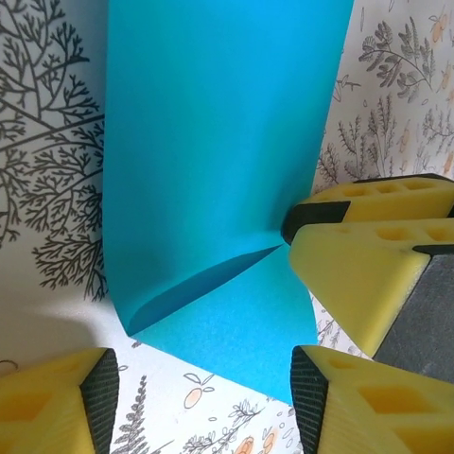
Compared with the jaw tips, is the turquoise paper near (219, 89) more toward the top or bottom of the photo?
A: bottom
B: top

B

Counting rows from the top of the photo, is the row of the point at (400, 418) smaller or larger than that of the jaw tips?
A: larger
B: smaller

A

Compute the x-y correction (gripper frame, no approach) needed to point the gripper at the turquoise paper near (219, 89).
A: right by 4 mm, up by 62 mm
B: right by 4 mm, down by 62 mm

A

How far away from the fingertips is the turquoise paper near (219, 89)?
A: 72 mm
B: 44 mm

A

